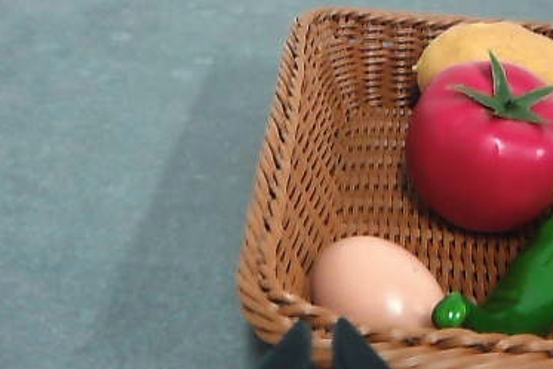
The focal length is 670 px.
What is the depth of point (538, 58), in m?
0.380
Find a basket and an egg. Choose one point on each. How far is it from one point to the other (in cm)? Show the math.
Basket: at (328, 148), depth: about 36.0 cm
Egg: at (375, 282), depth: about 24.4 cm
Gap across the image: about 5.6 cm
Depth gap = 36.0 - 24.4 = 11.6 cm
Distance = sqrt(gap across the image^2 + depth gap^2) = sqrt(5.6^2 + 11.6^2) = 12.9 cm
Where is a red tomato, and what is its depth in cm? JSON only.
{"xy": [494, 151], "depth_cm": 28.5}
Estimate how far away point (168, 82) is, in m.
0.466
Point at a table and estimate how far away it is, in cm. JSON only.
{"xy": [43, 209], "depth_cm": 33.7}
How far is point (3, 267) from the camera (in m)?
0.299
